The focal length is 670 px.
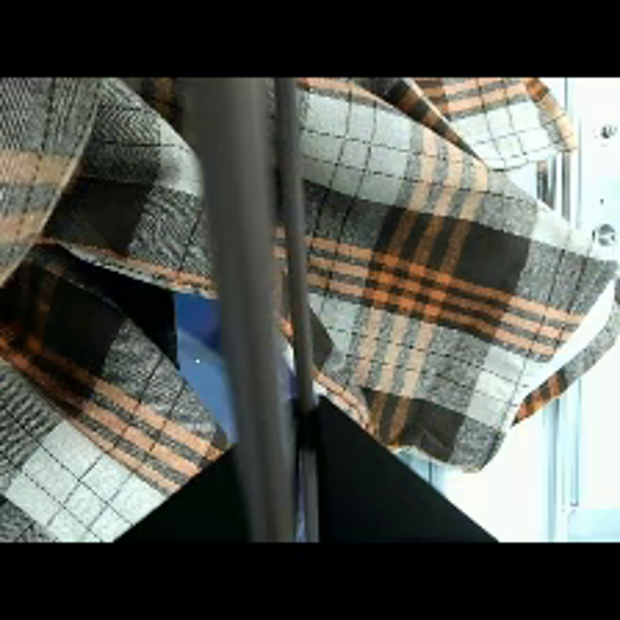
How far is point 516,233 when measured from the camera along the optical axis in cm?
33.2

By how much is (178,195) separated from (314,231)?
0.094 meters

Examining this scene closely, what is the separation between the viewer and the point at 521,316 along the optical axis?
345 mm

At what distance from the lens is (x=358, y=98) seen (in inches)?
12.10

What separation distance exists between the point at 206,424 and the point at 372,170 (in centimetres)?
14.2

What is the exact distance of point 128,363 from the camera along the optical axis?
266mm

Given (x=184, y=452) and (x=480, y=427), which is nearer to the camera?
(x=184, y=452)

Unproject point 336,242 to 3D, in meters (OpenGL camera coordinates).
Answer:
(0.024, 0.039, -0.334)

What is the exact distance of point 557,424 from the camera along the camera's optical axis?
0.404 meters

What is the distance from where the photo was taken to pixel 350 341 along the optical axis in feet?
1.156

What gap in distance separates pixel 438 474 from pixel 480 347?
78 mm

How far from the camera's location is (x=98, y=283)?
0.284 meters

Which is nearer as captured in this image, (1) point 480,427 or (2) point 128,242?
(2) point 128,242

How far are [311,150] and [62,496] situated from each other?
0.597ft

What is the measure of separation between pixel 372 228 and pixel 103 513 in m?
0.181

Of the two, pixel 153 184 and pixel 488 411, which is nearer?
pixel 153 184

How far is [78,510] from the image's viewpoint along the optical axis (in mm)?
247

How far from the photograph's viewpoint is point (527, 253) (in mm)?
336

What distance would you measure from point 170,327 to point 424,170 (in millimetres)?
141

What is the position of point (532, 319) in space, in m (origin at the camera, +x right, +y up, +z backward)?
(0.126, 0.000, -0.345)

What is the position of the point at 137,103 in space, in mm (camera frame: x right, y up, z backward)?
(-58, 83, -254)
